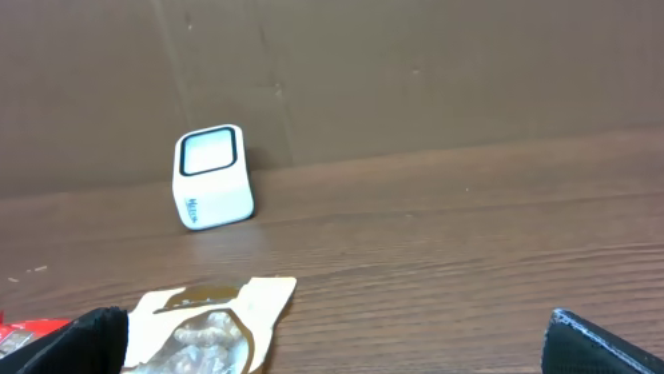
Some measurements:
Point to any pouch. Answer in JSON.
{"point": [209, 337]}
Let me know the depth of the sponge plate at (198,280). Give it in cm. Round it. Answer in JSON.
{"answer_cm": null}
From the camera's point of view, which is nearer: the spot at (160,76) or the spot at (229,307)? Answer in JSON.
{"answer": "spot at (229,307)"}
